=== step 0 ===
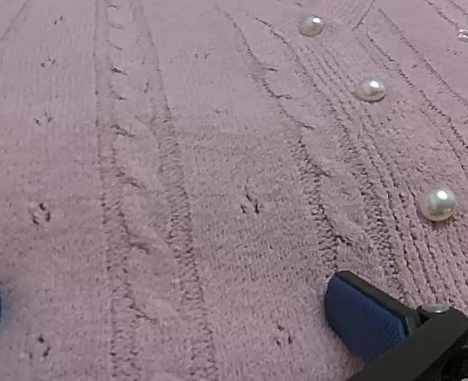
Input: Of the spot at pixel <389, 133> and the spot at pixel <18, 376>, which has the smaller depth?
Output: The spot at pixel <18, 376>.
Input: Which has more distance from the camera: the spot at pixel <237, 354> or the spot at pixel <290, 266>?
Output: The spot at pixel <290, 266>.
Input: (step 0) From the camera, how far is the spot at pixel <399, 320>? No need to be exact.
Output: 103 millimeters.
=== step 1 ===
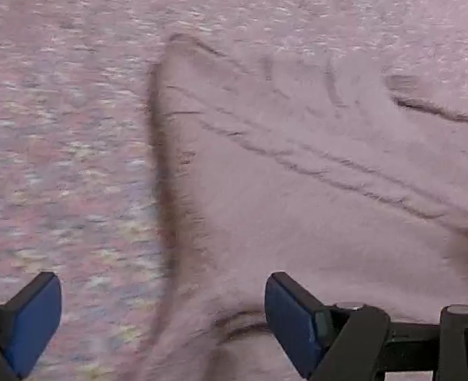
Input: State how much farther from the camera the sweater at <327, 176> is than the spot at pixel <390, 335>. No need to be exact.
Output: 164 millimeters.
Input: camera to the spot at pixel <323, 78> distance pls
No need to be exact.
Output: 328 millimeters.
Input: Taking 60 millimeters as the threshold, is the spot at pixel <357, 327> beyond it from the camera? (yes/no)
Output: Yes.
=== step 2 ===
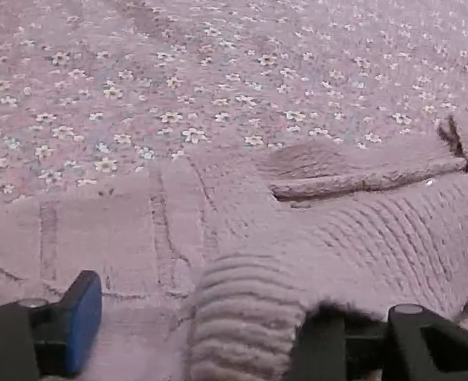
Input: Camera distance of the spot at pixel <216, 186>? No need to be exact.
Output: 223 millimeters.
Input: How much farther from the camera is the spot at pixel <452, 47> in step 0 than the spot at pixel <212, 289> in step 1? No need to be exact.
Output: 64 millimeters.
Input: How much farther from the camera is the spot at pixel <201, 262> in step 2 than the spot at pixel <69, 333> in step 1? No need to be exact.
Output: 25 millimeters.
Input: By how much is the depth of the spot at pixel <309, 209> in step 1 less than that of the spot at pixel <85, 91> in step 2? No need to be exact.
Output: 37 millimeters.
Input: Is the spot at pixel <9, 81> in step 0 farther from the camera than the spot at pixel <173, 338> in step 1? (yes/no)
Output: Yes.
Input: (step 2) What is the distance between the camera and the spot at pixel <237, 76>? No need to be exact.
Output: 304 millimeters.
